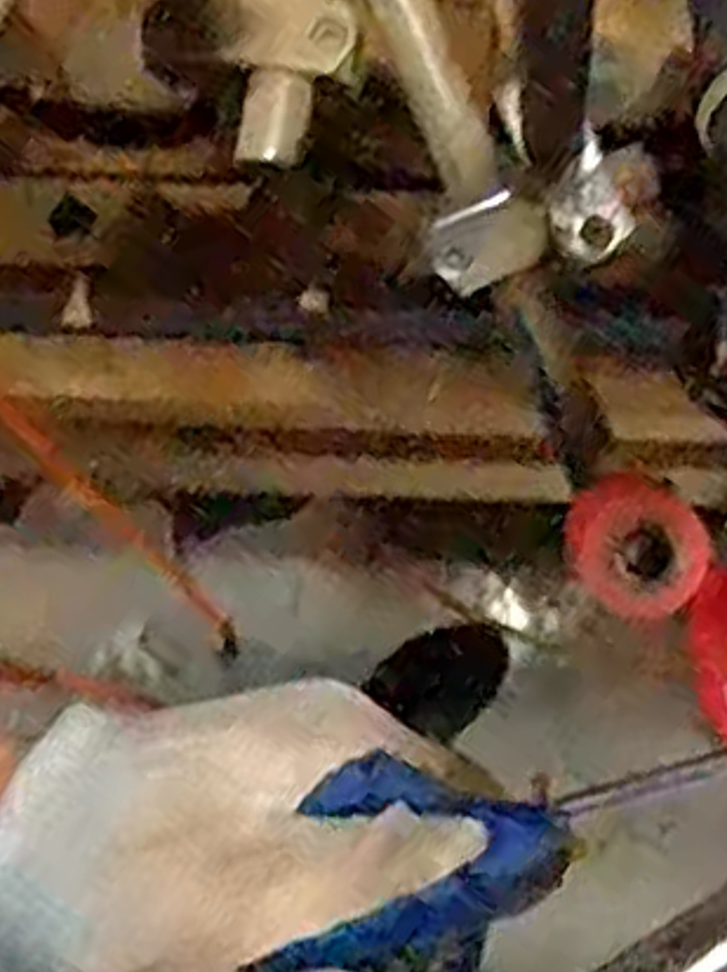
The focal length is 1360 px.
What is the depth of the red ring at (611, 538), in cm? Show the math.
Edge pixels: (638, 473), (638, 621)
True size ≈ 5.7 cm
Size in the image = 621 - 473 = 148 px
Depth = focal length · true size / size in the image = 1360 · 5.7 / 148 = 52.4 cm
